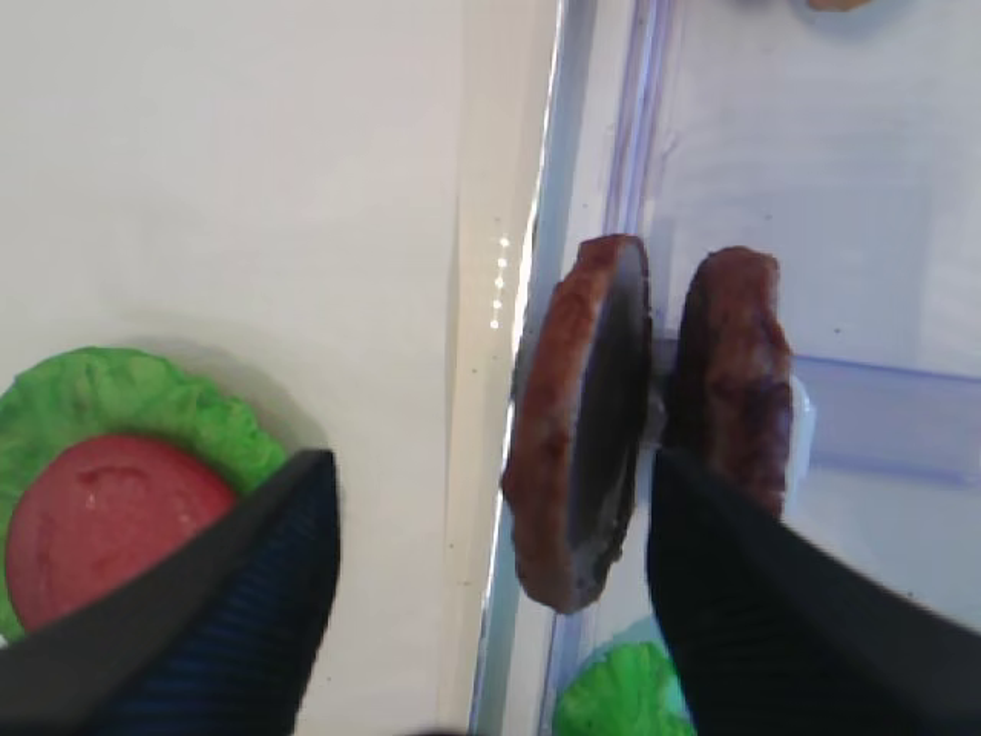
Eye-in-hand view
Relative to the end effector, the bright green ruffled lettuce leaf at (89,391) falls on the left.
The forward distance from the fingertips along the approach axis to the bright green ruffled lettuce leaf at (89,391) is 11.5 centimetres.
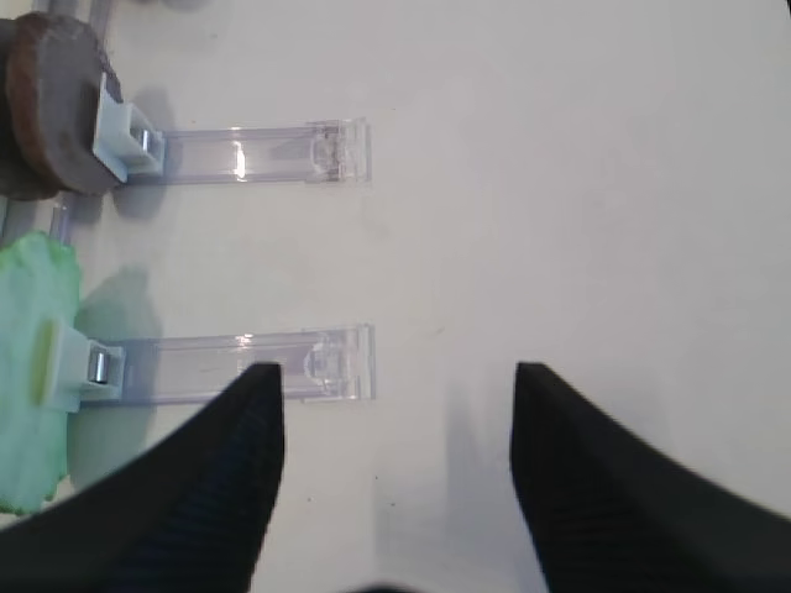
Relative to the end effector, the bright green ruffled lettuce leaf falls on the left.
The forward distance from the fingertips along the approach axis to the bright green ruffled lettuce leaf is 14.2 centimetres.
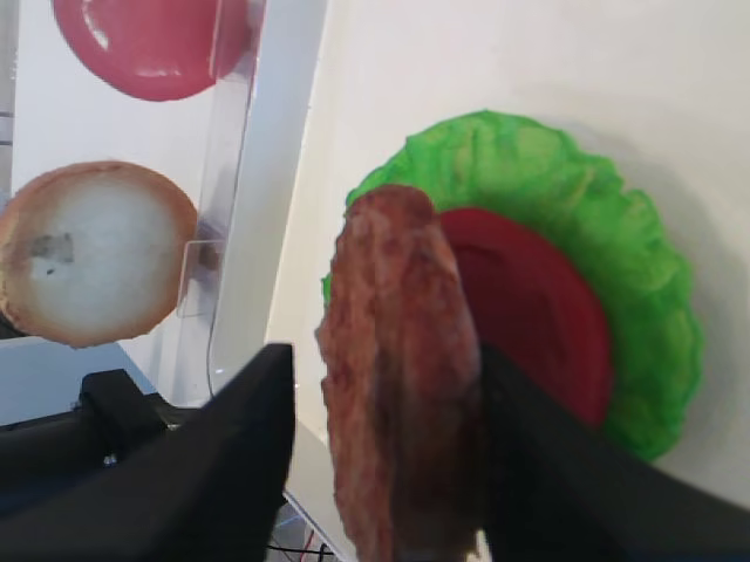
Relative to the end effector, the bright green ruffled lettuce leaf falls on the right.
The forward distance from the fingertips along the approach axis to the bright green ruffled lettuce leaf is 4.8 centimetres.
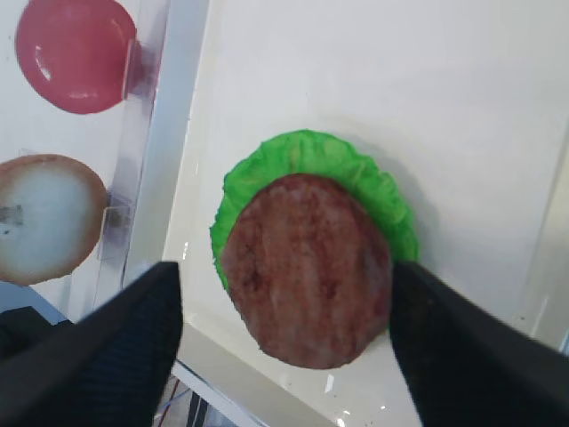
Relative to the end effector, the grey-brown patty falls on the right.
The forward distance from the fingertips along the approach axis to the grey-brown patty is 7.0 centimetres.
